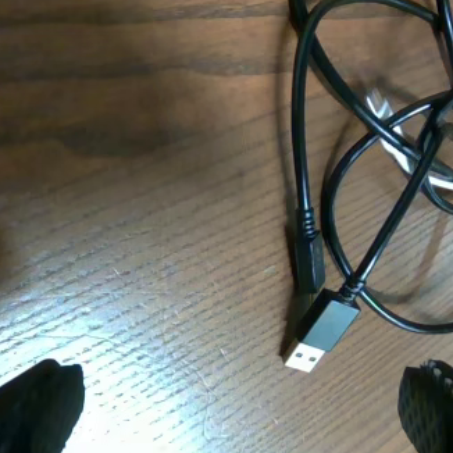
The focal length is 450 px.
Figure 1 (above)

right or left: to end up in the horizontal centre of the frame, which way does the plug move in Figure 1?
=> left
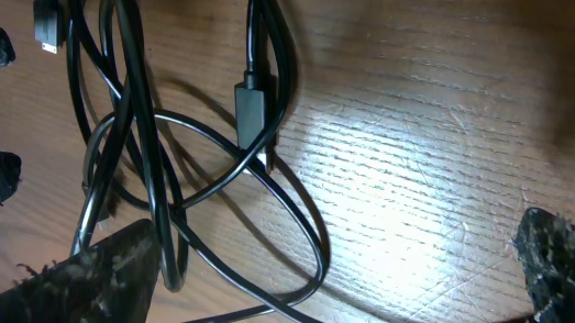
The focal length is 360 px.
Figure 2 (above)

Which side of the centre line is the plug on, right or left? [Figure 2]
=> left
